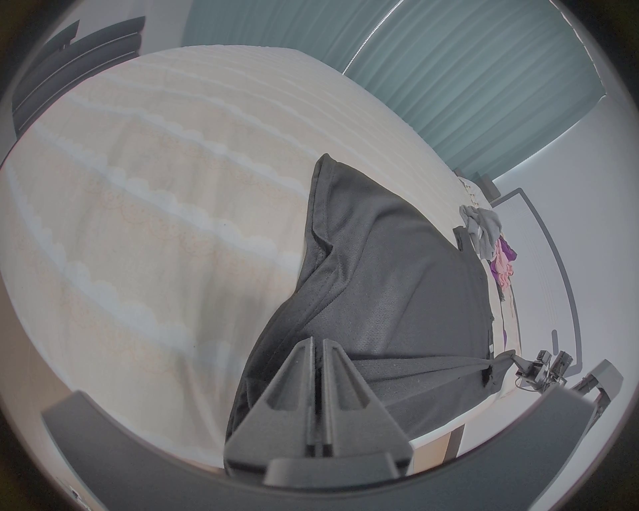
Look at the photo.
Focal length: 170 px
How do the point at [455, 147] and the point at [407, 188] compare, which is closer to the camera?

The point at [407, 188].

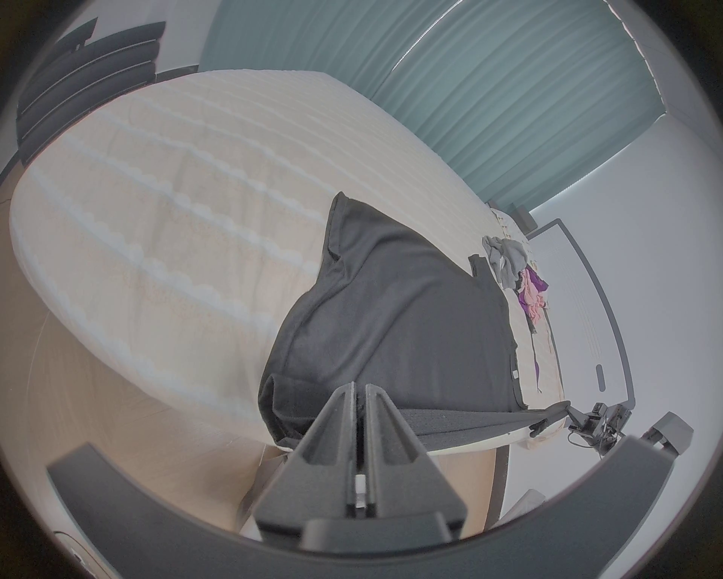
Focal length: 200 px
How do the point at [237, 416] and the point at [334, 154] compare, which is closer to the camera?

The point at [237, 416].

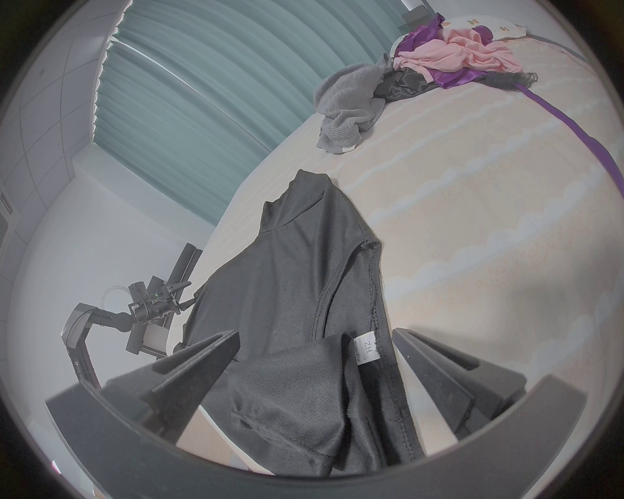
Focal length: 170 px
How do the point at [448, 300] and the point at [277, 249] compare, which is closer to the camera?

The point at [448, 300].

